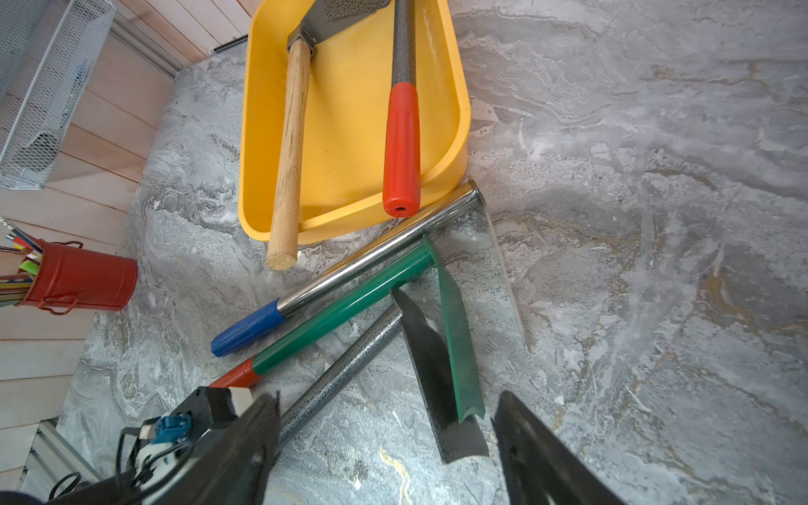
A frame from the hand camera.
> If the image were spun a whole turn in its own plane, would the speckled grey shaft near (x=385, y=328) lie to the left or right of the blue grip?
right
> Sweeping the blue grip farther from the speckled grey shaft: fingers go on which side of the blue grip, left or right, in the camera view?
right
